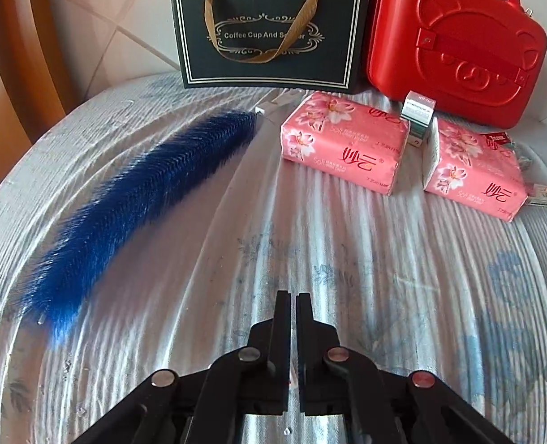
depth of the surface at (x=430, y=61)
(Unit: centimetres) -> 27.8 cm
the surface at (x=141, y=344) vs the surface at (x=380, y=121), which is further away -> The surface at (x=380, y=121)
From this vantage point, how far off is the surface at (x=506, y=144)? (Unit: centimetres) -> 29.5 cm
The surface at (x=295, y=234) and the surface at (x=402, y=284): which is further from the camera? -> The surface at (x=295, y=234)
In this picture, how far from the camera is the surface at (x=341, y=394)? (Unit: centimetres) -> 6.6 cm
how far between the surface at (x=341, y=394) and the surface at (x=141, y=344)
(Unit: centimetres) -> 15.9 cm
